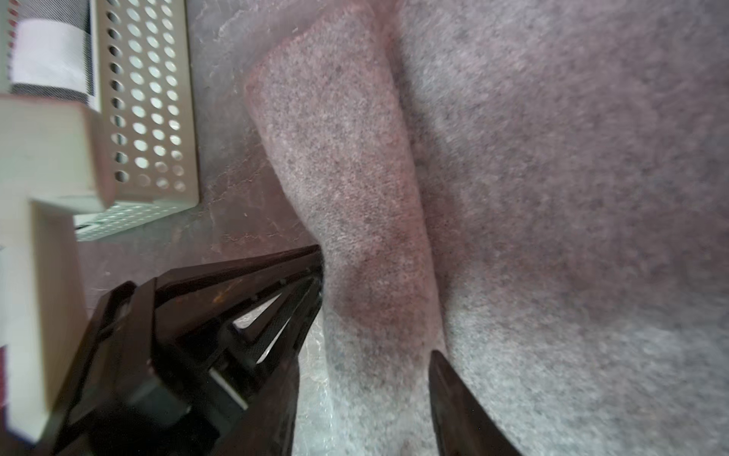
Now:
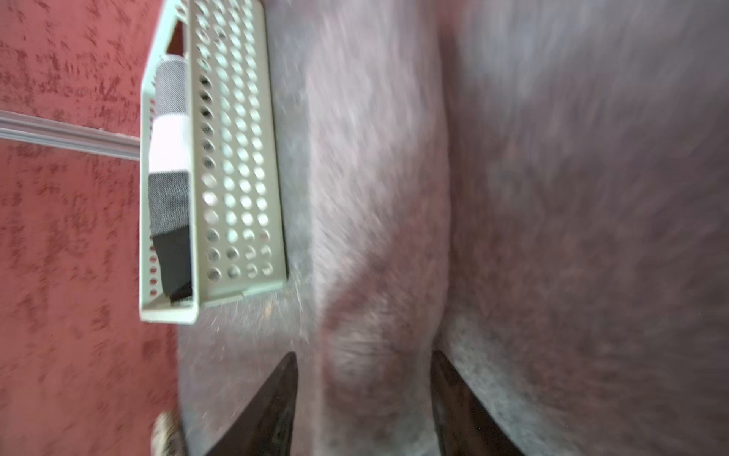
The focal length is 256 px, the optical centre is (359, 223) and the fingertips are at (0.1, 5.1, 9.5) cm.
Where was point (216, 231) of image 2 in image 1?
[123, 138]
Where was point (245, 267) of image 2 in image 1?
[155, 178]
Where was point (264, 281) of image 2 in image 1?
[176, 196]
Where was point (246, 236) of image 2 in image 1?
[157, 152]
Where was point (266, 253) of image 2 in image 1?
[179, 172]
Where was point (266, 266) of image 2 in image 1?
[178, 183]
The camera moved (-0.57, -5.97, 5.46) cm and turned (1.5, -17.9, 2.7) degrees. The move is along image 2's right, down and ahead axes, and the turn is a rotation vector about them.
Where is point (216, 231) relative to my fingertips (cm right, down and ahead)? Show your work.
In image 1: (123, 138)
Lens distortion: small, but non-square pixels can throw off triangulation
Depth by eye ≈ 21.3 cm
Right of the camera = (x − centre x) × depth / focal length = (216 − 359) × 21.3 / 256 = -11.9 cm
Down from the camera = (y − centre y) × depth / focal length = (231 − 223) × 21.3 / 256 = 0.7 cm
From the fingertips = (right, down, depth) − fingertips = (-11.9, 0.7, 21.3) − (0.1, 5.1, 9.5) = (-12.0, -4.4, 11.8) cm
Is that point where the fingertips would close? no
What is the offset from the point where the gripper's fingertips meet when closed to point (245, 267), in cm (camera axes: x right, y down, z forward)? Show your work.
In image 1: (155, 178)
Lens distortion: small, but non-square pixels can throw off triangulation
Depth by eye ≈ 22.4 cm
Right of the camera ≈ -10.1 cm
Down from the camera ≈ 3.6 cm
From the fingertips = (right, down, depth) − fingertips = (-10.1, 3.6, 22.4) − (0.1, 5.1, 9.5) = (-10.2, -1.5, 12.9) cm
Is that point where the fingertips would close? no
